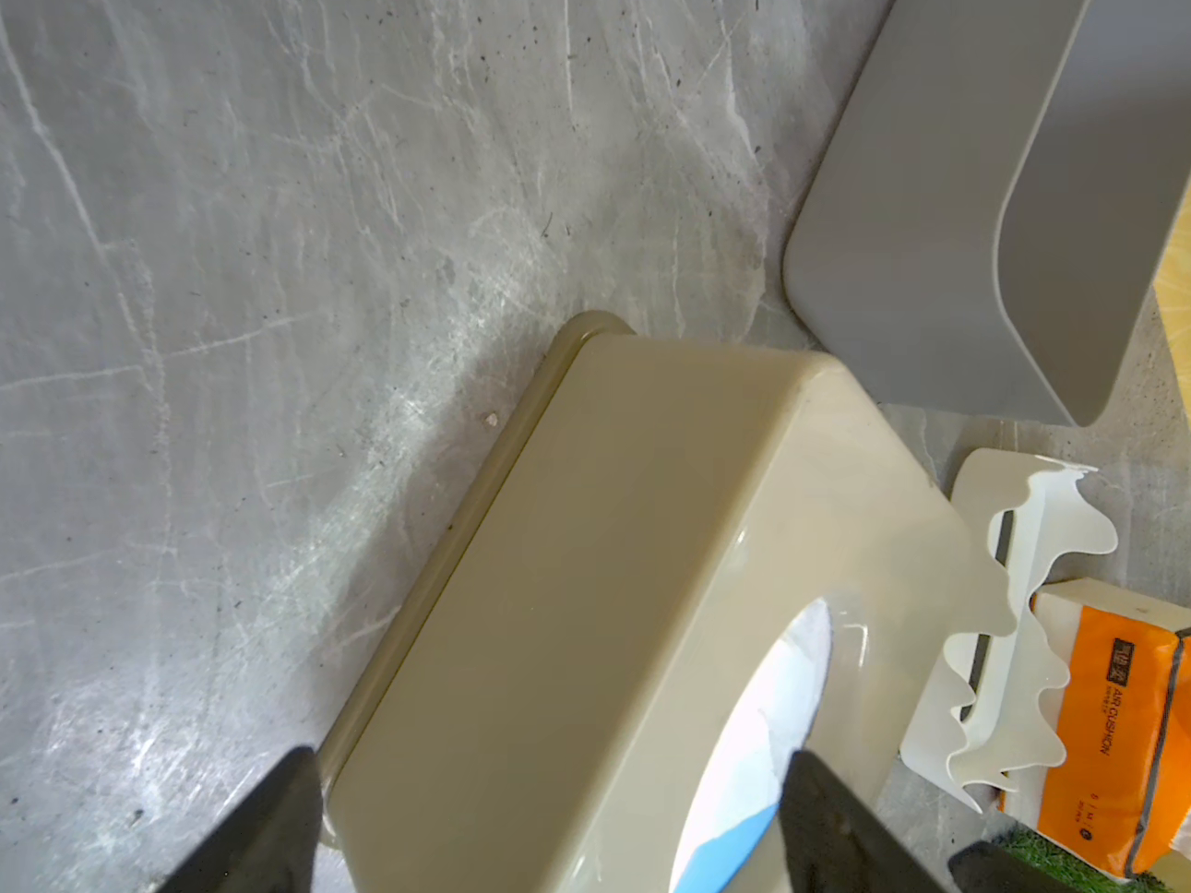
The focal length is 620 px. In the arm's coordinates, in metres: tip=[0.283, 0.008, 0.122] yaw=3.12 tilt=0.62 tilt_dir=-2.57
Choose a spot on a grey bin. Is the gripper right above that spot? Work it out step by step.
Grey bin: at (989, 210)
Where the gripper would land: (354, 561)
Offset right in the image ≈ 0.185 m
Offset up in the image ≈ 0.103 m
Image right, in the arm's axes = (cos(yaw), sin(yaw)) = (cos(3.12), sin(3.12)) = (-1.000, 0.022)
Image up, in the arm's axes = (-sin(yaw), cos(yaw)) = (-0.022, -1.000)
Move = offset right × image right + offset up × image up = 0.185 × (-1.000, 0.022) + 0.103 × (-0.022, -1.000) = (-0.187, -0.099) m
Goal = tip + move = (0.283, 0.008) + (-0.187, -0.099) = (0.096, -0.091) m
Distance to move = √((-0.187)² + (-0.099)²) = 0.212 m
Lined up (within 0.02 m)? 0.212 ≥ 0.02, so no
